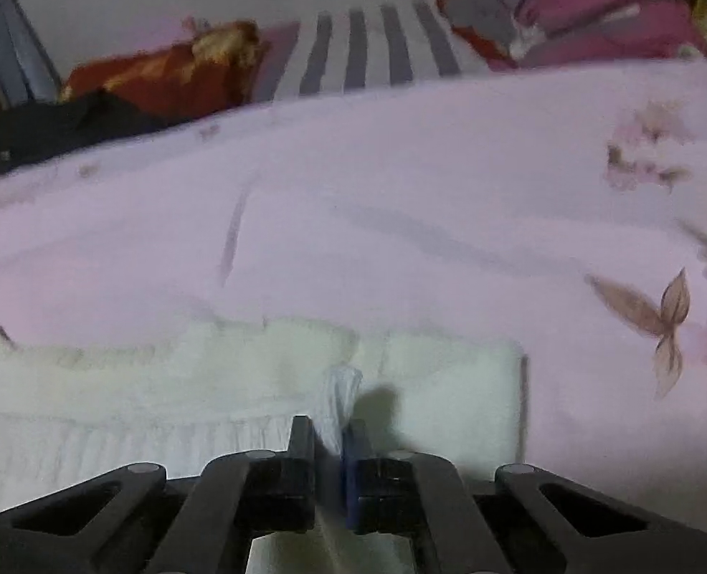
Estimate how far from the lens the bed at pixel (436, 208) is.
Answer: 0.269 m
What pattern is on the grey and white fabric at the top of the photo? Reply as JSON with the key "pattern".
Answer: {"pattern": "stripes"}
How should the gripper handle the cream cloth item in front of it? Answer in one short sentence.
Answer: Pinch a fold of the fabric gently and lift it slowly so it doesn't snag or stretch.
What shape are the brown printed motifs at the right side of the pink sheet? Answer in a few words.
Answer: Pointed leaf shapes
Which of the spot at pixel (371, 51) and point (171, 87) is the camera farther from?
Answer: the spot at pixel (371, 51)
